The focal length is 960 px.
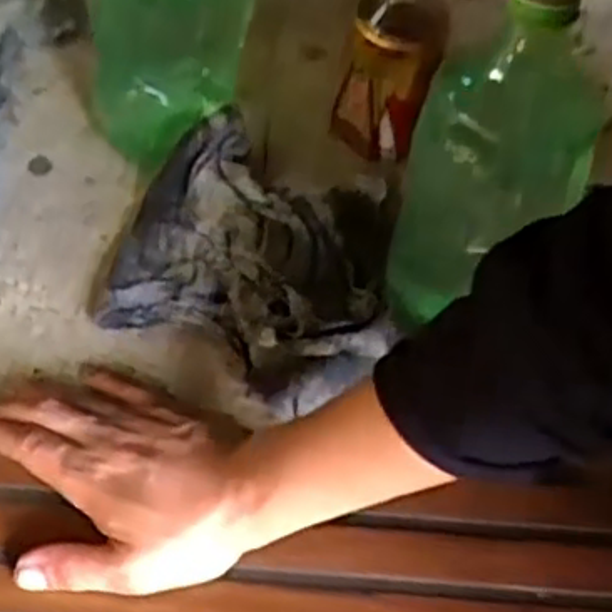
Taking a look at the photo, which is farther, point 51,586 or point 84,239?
point 84,239

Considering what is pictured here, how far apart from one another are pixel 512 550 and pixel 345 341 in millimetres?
133

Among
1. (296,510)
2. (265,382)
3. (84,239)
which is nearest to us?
(296,510)

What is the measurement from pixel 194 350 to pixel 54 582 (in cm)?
15.5

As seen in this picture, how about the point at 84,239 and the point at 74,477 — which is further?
the point at 84,239

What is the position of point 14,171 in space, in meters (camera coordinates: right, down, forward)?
(-0.186, -0.085, 0.605)

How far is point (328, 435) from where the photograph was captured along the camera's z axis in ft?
1.348

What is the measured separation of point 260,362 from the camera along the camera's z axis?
1.662 ft

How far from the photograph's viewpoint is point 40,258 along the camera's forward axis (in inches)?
22.21

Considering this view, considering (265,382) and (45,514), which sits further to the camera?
(265,382)

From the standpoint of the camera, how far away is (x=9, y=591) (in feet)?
1.391

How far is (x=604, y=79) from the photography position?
2.287 feet

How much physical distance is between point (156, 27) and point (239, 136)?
0.286 ft

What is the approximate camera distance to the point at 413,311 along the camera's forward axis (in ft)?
1.730

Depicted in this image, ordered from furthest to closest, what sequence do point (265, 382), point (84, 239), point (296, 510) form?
point (84, 239) → point (265, 382) → point (296, 510)

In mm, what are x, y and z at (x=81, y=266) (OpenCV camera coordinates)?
(-135, -23, 569)

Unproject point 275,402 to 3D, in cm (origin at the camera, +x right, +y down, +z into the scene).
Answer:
(-1.6, 5.0, 49.3)

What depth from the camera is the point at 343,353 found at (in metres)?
0.501

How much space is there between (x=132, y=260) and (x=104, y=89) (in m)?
0.110

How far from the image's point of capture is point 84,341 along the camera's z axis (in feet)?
1.735

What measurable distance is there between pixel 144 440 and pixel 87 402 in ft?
0.160

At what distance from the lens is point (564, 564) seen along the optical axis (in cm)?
45.7

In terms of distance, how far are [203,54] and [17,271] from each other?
0.167 m
